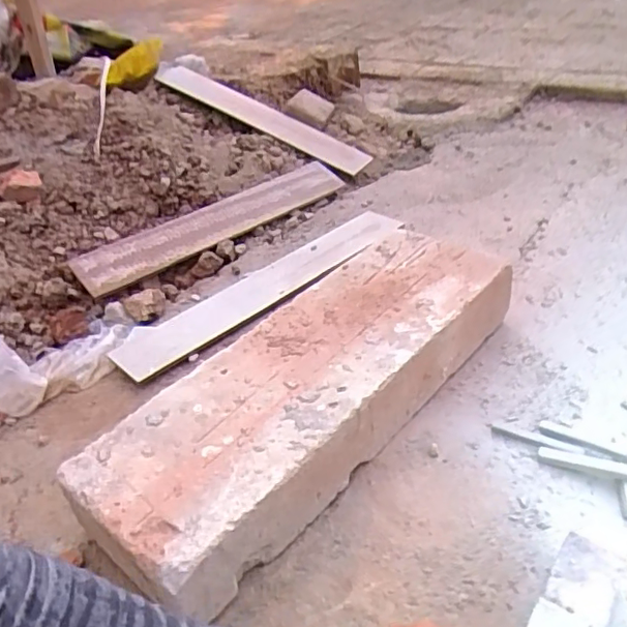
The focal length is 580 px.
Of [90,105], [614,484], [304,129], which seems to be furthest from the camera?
[304,129]

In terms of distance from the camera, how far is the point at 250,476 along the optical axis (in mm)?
546

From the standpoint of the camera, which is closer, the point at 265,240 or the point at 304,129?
the point at 265,240

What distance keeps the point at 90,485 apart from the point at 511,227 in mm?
878

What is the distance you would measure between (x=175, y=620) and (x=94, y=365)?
23.94 inches

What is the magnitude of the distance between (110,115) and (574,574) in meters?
1.277

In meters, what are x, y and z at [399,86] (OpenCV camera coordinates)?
(0.270, -0.713, 1.873)

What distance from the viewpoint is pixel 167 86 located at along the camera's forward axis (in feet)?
4.830

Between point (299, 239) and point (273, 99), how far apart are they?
0.688 metres

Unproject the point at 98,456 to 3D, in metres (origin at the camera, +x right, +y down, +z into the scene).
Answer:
(-0.219, 0.146, 0.586)

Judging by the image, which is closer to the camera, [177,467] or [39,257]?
[177,467]

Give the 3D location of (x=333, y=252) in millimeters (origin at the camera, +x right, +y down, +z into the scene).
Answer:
(36, -109, 1069)

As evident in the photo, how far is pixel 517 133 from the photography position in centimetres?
152.0

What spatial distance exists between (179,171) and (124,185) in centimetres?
12.4

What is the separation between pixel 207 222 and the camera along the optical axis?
3.781 ft

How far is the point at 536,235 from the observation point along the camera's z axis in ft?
3.569

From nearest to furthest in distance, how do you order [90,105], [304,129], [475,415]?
1. [475,415]
2. [90,105]
3. [304,129]

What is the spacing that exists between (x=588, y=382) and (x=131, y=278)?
0.742 metres

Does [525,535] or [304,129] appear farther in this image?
[304,129]

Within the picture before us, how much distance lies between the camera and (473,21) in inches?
92.27

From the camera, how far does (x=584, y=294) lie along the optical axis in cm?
92.3

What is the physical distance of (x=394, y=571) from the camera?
560 millimetres

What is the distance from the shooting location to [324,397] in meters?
0.622
